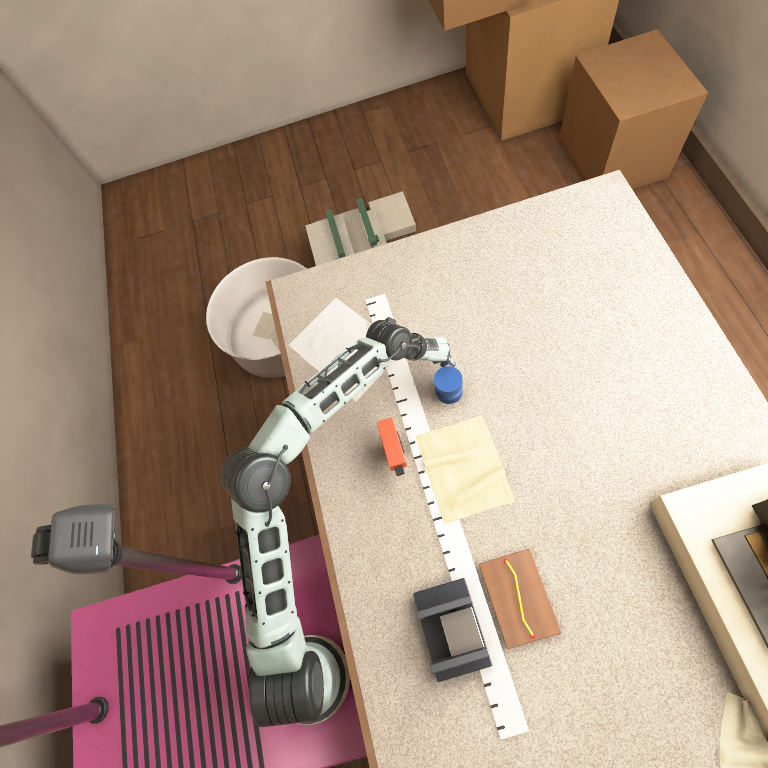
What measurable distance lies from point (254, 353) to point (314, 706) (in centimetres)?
161.6

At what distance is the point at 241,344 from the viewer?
243.3cm

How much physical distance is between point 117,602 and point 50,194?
77.00 inches

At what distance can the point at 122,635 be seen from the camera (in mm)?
1405

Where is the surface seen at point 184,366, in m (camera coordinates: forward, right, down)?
(2.442, -0.925, -0.081)

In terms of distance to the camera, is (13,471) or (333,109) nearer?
(13,471)

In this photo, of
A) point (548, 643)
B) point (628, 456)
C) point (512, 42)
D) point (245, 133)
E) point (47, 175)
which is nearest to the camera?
point (548, 643)

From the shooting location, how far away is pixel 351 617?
119.3 centimetres

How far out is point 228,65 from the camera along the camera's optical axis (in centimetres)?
260.6

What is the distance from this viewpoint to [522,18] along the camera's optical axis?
7.078ft

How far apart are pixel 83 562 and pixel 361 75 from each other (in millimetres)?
2844

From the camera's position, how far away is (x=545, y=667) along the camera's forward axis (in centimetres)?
110.2

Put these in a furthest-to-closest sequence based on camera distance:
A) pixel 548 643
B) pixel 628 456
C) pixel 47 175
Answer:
pixel 47 175, pixel 628 456, pixel 548 643

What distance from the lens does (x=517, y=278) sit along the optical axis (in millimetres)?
1476

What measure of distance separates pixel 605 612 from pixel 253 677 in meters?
0.752

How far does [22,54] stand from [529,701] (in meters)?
3.097

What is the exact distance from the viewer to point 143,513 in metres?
2.189

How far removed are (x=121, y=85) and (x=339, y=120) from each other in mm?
1092

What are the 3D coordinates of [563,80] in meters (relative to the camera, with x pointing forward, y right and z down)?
(2.479, 0.844, -1.428)

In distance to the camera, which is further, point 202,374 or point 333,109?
point 333,109

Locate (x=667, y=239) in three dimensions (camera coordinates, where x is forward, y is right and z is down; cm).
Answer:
(234.4, 126.1, -64.3)

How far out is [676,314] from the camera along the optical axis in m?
1.367
